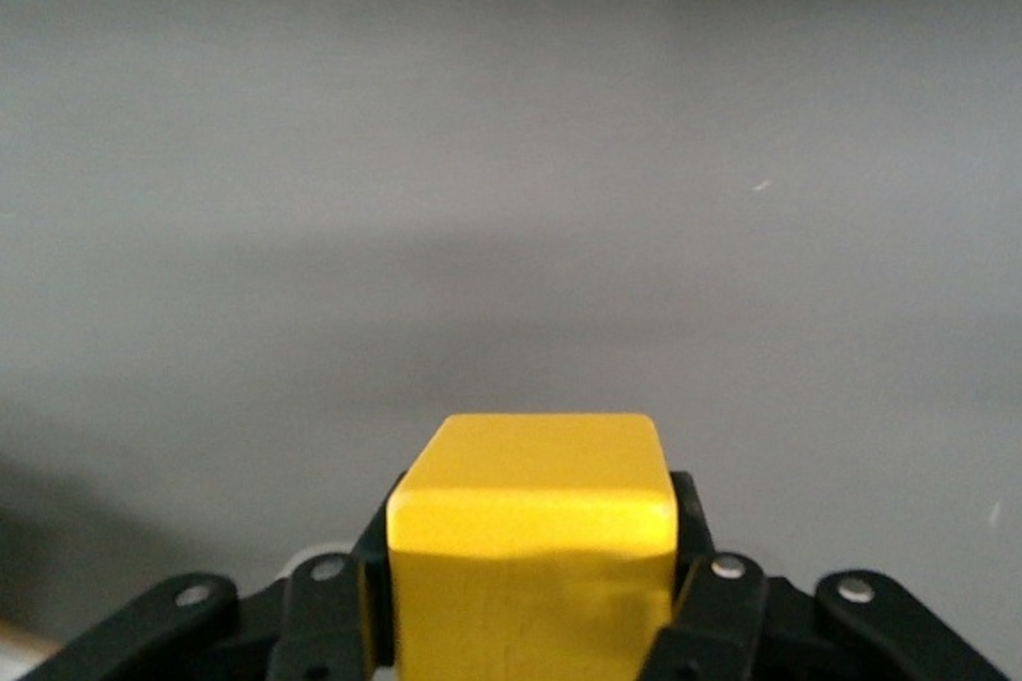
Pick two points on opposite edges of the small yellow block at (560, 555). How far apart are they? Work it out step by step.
Actual span: about 4.7 cm
Endpoints: (390, 555), (674, 555)
Span in the image = 674 - 390 = 284 px
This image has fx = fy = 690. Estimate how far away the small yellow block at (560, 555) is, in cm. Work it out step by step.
Distance = focal length * actual span / span in the image = 690 * 4.7 / 284 = 11.4 cm
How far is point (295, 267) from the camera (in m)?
0.444
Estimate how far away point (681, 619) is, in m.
0.099
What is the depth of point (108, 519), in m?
0.515
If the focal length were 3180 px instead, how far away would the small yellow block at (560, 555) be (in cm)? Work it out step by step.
Distance = focal length * actual span / span in the image = 3180 * 4.7 / 284 = 52.6 cm
